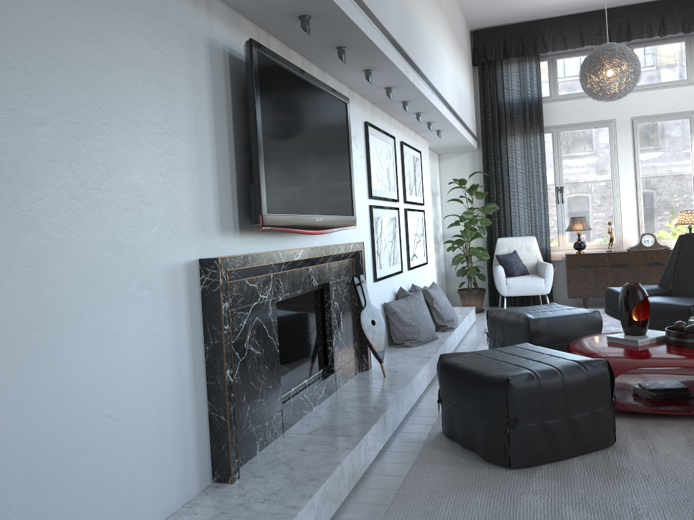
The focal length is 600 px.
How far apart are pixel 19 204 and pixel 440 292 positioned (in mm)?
3936

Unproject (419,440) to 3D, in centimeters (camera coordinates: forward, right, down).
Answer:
(277, 34, 95)

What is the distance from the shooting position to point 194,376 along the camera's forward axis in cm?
198

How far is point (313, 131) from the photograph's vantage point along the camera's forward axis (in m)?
2.81

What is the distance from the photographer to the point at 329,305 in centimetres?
315

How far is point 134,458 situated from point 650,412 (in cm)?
233

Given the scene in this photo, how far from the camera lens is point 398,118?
16.0ft

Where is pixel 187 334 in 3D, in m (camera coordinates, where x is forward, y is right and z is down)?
(1.96, -0.52, 0.32)

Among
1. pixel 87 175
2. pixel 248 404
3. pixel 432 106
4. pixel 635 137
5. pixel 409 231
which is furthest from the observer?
pixel 635 137

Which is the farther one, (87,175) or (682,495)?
(682,495)

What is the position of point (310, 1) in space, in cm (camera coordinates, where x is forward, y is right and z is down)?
(234, -14, -92)

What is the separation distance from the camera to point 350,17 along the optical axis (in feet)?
8.39

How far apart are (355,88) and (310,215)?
4.56ft

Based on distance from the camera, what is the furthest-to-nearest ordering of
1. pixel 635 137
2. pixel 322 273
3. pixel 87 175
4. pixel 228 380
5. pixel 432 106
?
pixel 635 137 > pixel 432 106 > pixel 322 273 > pixel 228 380 > pixel 87 175

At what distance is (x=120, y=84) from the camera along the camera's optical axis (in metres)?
1.72

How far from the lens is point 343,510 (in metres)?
2.11

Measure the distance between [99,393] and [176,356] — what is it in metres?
0.34

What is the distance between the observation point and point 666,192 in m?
6.64

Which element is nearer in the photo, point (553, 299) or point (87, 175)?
point (87, 175)

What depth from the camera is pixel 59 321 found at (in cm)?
146

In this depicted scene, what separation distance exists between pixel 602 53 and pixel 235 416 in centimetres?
466

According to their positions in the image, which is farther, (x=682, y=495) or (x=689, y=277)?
(x=689, y=277)

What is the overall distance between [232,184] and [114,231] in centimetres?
70
